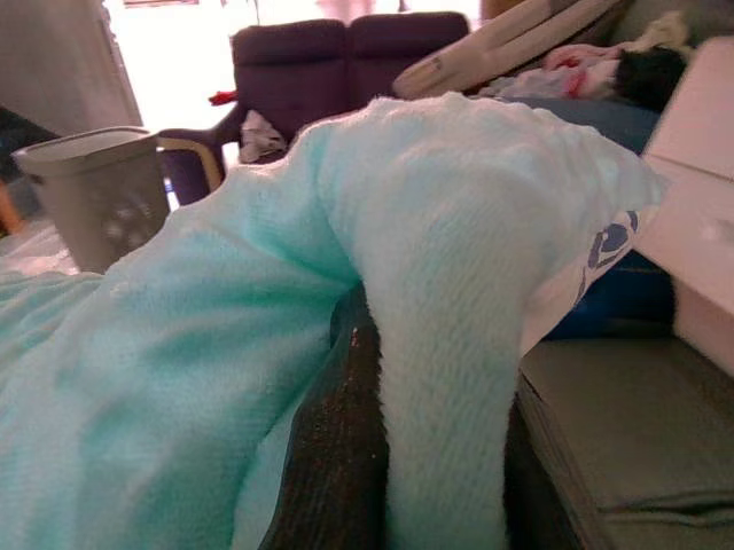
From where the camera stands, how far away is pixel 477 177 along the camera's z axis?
0.07 m

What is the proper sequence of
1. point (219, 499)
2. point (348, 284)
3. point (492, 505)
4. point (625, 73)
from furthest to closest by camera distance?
point (625, 73) > point (348, 284) > point (219, 499) > point (492, 505)

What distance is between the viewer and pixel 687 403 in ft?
1.39

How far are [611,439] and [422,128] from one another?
1.321ft

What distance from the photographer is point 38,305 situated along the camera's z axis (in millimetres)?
154

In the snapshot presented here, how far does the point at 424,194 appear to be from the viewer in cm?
6.7

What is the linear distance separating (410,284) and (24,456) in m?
0.08

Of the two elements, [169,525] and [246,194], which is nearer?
[169,525]

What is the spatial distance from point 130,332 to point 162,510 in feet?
0.12

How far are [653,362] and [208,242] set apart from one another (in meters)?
0.51

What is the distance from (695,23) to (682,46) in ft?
0.20

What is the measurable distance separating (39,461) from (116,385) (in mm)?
18

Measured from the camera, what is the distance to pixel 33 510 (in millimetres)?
78

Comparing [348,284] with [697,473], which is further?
[697,473]

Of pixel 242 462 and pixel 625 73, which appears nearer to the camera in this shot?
pixel 242 462

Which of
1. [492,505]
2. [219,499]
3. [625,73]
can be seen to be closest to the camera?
[492,505]

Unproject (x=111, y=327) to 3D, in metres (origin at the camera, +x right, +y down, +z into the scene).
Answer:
(-0.052, 0.011, 0.094)

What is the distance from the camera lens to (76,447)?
0.08 metres

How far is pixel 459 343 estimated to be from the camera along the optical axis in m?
0.06

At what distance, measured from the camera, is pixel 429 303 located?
0.06 m

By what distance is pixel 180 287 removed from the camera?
0.10 meters

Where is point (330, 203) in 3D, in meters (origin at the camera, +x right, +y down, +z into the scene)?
(-0.007, -0.014, 0.092)

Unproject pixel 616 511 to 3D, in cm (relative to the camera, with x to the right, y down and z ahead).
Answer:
(18.7, 17.9, 34.8)
